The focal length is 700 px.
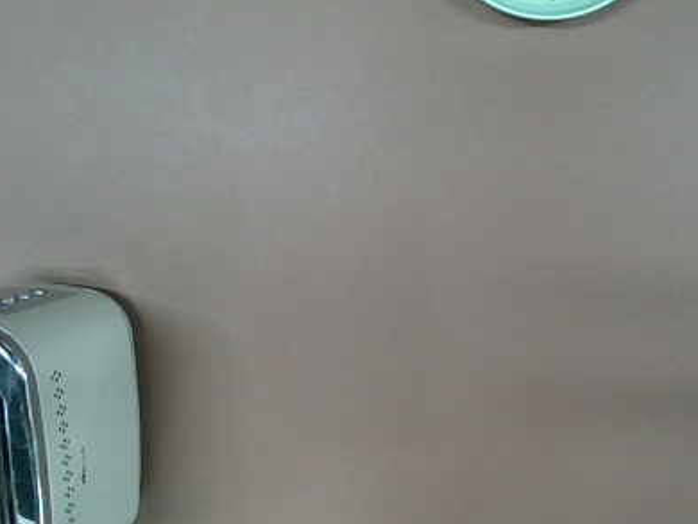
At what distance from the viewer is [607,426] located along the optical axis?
61.8 cm

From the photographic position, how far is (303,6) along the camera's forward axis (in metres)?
0.618

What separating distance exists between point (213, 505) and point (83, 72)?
0.418 m

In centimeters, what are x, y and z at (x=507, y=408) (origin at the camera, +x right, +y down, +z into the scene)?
(14.8, 13.7, 63.0)

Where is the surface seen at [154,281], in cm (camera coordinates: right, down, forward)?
(-17.8, 2.0, 66.3)

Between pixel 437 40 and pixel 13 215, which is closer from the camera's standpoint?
pixel 437 40

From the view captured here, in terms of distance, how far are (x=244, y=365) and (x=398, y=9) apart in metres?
0.344

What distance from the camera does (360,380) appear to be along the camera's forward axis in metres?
0.646

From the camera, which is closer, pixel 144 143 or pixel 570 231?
pixel 570 231

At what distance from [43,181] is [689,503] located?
0.673m

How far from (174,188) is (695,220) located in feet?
1.522

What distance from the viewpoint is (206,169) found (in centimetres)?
64.4

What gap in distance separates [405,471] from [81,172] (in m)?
0.405

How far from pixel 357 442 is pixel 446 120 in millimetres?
307

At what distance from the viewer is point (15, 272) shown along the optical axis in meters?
0.680

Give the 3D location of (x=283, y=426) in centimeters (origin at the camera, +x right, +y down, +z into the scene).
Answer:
(-6.2, 15.8, 66.2)

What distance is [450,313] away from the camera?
0.627 metres

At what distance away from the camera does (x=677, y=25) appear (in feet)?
1.888

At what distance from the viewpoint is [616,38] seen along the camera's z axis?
0.583 metres

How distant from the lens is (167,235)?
2.152ft

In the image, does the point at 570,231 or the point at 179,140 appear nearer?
the point at 570,231
